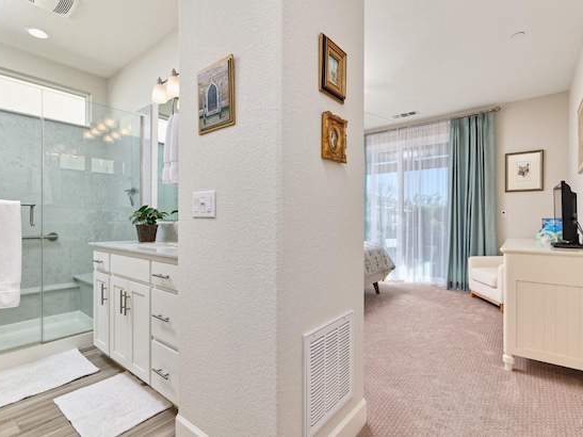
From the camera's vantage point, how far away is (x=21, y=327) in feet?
8.19

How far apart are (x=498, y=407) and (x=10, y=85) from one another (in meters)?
4.68

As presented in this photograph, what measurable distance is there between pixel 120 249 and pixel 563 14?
3754 mm

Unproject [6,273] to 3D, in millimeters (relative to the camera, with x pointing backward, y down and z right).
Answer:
(-2238, 416, -2161)

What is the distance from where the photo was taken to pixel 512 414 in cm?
174

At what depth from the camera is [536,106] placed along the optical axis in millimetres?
4279

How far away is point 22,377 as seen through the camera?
6.59ft

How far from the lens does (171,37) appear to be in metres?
2.76

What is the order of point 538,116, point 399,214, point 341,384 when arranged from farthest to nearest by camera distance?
1. point 399,214
2. point 538,116
3. point 341,384

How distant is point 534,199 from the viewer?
4.35 m

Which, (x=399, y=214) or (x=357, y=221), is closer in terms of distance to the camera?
(x=357, y=221)

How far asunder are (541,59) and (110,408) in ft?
15.4

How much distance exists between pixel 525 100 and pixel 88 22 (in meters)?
5.21

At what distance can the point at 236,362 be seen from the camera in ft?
3.93

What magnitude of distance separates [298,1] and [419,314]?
10.8ft

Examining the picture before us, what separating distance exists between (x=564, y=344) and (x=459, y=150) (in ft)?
11.0

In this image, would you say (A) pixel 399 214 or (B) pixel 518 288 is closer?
(B) pixel 518 288

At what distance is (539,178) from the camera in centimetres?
426

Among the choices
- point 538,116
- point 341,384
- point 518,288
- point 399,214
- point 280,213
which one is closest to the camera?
point 280,213

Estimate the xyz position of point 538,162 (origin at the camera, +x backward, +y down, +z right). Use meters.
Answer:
(-4.28, -0.74, 3.26)

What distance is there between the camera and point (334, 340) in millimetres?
1360

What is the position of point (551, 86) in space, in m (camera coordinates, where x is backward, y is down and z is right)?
(-3.96, -1.61, 3.17)

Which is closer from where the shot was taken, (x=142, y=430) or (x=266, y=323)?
(x=266, y=323)
